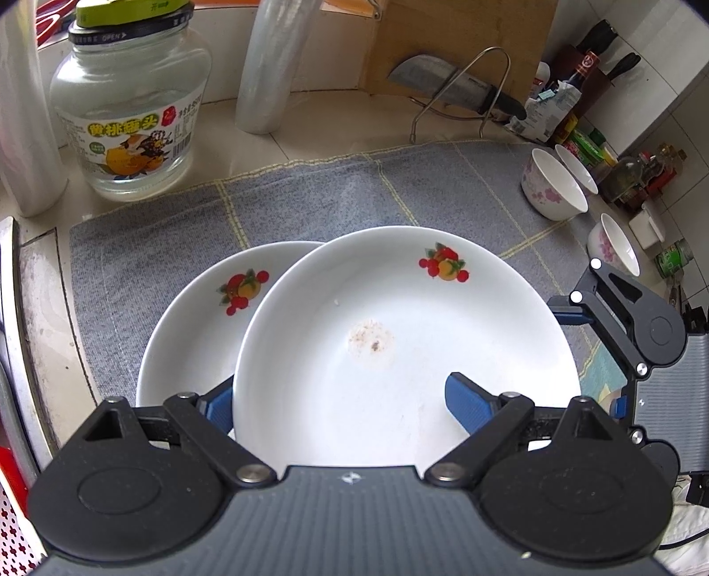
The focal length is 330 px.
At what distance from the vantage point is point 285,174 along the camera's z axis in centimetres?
25.1

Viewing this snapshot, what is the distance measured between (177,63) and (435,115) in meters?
0.369

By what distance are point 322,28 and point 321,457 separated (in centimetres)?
37.3

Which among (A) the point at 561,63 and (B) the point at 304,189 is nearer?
(B) the point at 304,189

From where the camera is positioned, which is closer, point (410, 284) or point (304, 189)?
point (410, 284)

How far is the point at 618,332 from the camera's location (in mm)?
145

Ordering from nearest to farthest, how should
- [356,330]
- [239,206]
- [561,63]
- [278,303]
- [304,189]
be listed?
[278,303]
[356,330]
[239,206]
[304,189]
[561,63]

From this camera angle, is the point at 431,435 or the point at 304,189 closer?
the point at 431,435

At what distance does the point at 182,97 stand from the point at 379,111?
0.888ft

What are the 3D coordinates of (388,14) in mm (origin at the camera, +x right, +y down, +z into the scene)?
(33, -250, 210)

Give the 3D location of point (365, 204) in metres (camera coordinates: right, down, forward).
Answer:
(0.012, -0.077, 0.263)

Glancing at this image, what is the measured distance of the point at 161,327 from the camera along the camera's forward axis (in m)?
0.134

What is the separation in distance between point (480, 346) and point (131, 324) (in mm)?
206

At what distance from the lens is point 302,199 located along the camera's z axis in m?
0.248

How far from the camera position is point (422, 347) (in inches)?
6.86

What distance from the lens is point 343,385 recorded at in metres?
0.155

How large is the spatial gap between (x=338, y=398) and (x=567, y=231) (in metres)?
0.444

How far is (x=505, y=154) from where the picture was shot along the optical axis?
44.0cm

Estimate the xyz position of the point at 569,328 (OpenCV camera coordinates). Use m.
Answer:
(0.240, 0.034, 0.304)

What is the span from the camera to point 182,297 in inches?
5.71

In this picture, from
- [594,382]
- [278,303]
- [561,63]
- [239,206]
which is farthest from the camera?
[561,63]

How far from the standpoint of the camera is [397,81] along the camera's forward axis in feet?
0.898

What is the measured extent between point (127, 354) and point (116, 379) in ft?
0.055
